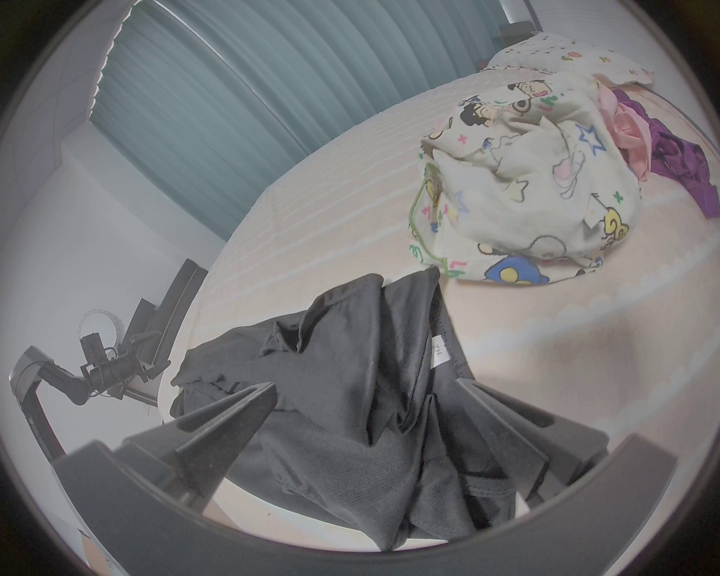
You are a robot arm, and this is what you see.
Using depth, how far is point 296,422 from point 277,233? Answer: ~0.442 m.
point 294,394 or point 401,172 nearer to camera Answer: Point 294,394.
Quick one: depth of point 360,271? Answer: ~0.229 m.
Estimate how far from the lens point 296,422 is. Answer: ~0.142 m.
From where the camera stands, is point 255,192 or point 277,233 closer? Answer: Point 277,233.
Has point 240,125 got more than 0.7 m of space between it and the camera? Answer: Yes.
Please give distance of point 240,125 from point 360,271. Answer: ~1.818 m.
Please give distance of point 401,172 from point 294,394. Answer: ~0.357 m.
